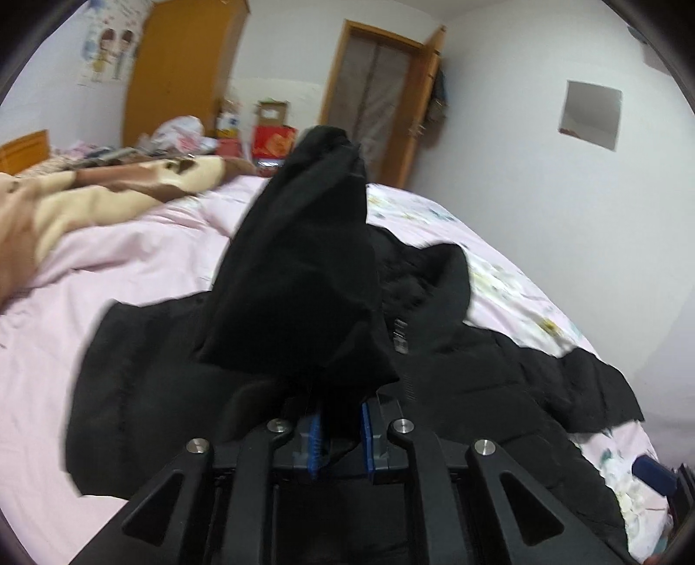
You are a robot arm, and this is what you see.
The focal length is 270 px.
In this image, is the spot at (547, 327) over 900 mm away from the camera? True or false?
False
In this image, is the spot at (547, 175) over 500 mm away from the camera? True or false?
True
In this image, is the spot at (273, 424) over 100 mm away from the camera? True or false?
False
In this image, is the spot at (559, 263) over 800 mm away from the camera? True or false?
True
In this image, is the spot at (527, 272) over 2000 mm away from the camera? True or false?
False
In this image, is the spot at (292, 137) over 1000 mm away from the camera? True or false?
True
